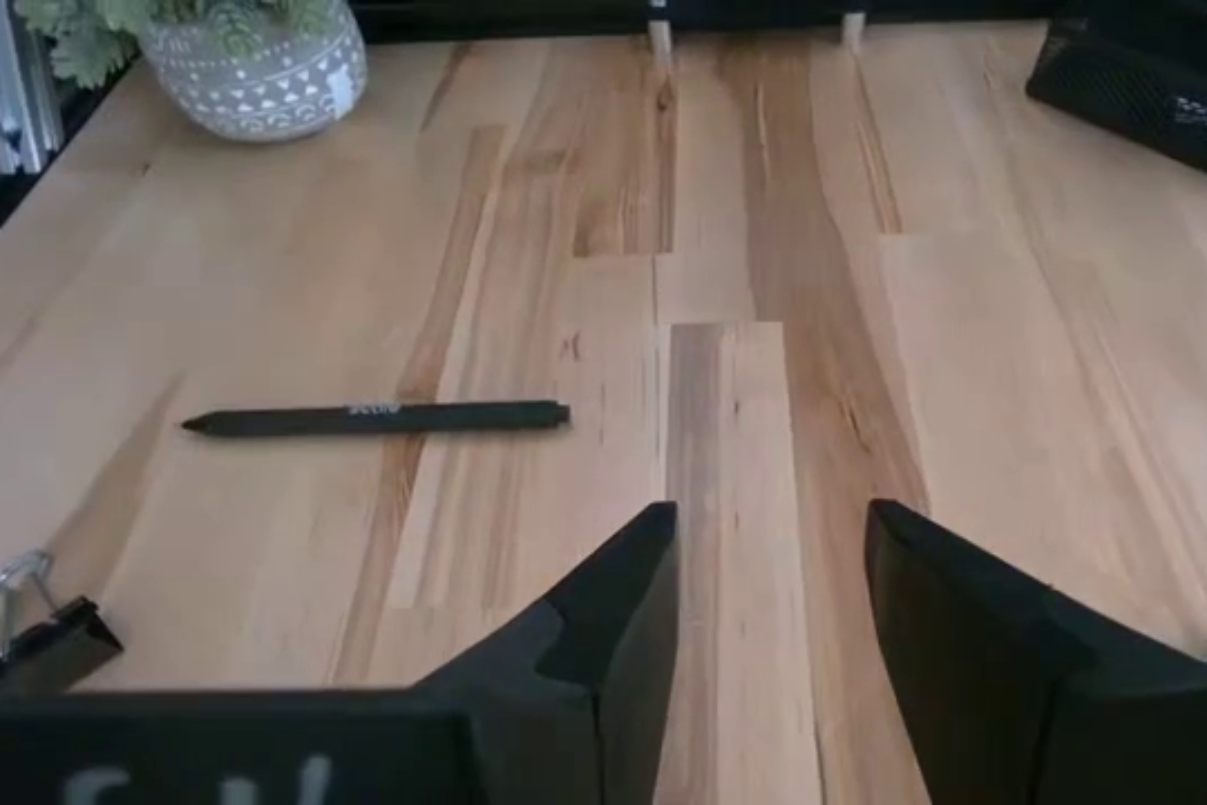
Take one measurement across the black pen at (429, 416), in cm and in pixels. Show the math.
True size: about 14.0 cm
Endpoints: (184, 424), (568, 413)
Size in pixels = sqrt((568 - 184)^2 + (424 - 413)^2) = 384 px
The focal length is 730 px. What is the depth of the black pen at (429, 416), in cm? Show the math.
Distance = focal length * true size / size in pixels = 730 * 14.0 / 384 = 26.6 cm
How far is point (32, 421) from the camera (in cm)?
26.8
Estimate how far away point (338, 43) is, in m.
0.34
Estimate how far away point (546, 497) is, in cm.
24.4
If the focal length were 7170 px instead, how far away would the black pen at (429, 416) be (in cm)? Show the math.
Distance = focal length * true size / size in pixels = 7170 * 14.0 / 384 = 261.4 cm
